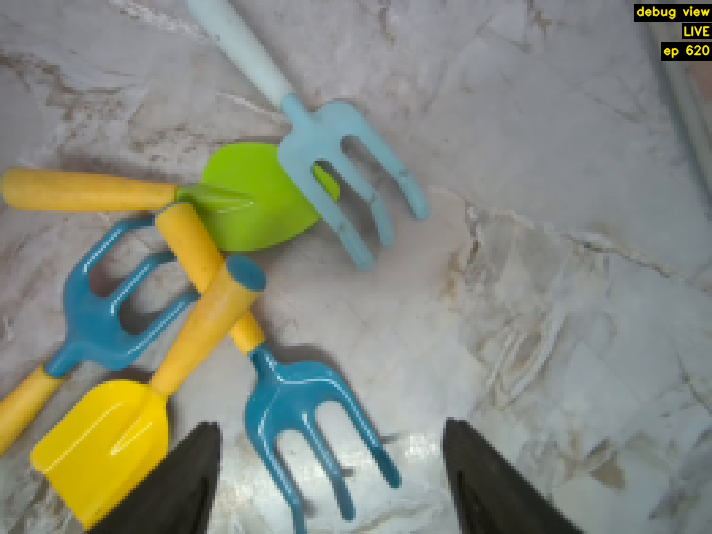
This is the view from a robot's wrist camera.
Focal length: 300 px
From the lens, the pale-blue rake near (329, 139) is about 198 mm away.
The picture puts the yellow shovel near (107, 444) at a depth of 194 mm.
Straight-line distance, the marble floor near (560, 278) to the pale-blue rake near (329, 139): 176 mm.
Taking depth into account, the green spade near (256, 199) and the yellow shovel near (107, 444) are 188 mm apart.
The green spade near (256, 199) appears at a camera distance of 203 mm.
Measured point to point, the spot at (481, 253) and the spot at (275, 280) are 143 mm apart.
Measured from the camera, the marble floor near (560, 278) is 210 mm away.
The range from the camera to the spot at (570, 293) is 210 mm.
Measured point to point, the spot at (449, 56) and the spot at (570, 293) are 173 mm apart.
